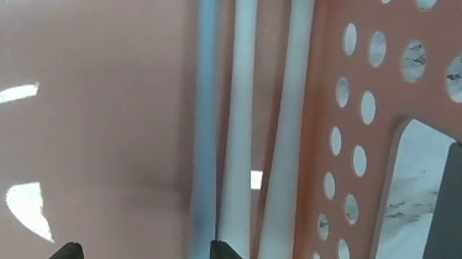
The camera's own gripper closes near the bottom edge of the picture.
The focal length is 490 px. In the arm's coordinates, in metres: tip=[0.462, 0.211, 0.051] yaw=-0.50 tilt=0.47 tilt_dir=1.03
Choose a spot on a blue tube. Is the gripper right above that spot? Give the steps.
Blue tube: pixel (204, 172)
Going straight down, the gripper lands at: (147, 211)
Gap right in the picture ≈ 0.020 m
Gap up in the picture ≈ 0.017 m
Picture right, in the arm's axes = (cos(yaw), sin(yaw)) = (cos(-0.50), sin(-0.50)) = (0.878, -0.479)
Picture up, in the arm's axes = (-sin(yaw), cos(yaw)) = (0.479, 0.878)
Move = gap right · picture right + gap up · picture up = 0.020 · (0.878, -0.479) + 0.017 · (0.479, 0.878) = (0.026, 0.005) m
New position = tip + move = (0.462, 0.211) + (0.026, 0.005) = (0.488, 0.216) m
Distance to move = √(0.026² + 0.005²) = 0.026 m
Lined up (within 0.02 m)? 0.026 ≥ 0.02, so no
